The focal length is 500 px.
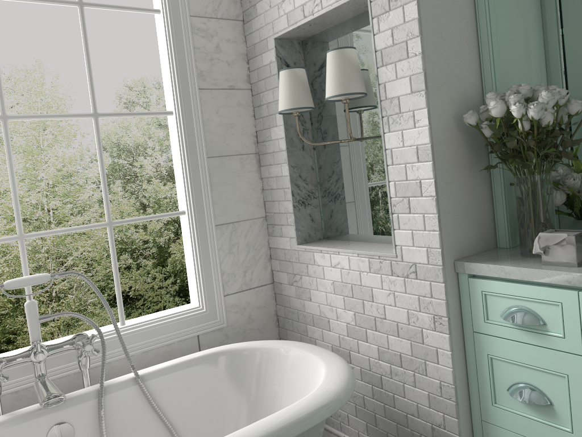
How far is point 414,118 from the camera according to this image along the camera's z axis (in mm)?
1947

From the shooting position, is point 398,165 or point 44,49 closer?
point 398,165

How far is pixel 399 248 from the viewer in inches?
82.3

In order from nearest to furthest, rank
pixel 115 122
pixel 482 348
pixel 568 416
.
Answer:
1. pixel 568 416
2. pixel 482 348
3. pixel 115 122

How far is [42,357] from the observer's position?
2.01 m

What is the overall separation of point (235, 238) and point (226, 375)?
741mm

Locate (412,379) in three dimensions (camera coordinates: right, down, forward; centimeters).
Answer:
(51, 76, 212)

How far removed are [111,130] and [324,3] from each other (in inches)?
230

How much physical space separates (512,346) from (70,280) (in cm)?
654

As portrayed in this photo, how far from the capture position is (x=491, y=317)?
1.87 m

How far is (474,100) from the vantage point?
6.76ft

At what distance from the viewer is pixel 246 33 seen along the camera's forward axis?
283 cm

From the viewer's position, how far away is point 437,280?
76.7 inches

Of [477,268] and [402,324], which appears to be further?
[402,324]

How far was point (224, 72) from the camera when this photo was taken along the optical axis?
2.76 m

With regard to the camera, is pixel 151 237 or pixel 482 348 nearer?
pixel 482 348

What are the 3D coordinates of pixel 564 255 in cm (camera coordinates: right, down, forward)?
(91, 19, 168)

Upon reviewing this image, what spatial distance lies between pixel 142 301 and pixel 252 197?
542cm

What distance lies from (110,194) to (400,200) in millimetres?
6163

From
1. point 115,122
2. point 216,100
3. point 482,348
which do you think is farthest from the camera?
point 115,122

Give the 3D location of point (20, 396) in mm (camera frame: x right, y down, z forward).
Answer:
(-1157, 849, 2151)

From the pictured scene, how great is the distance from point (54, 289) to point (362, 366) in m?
5.81

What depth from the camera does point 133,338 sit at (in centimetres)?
244
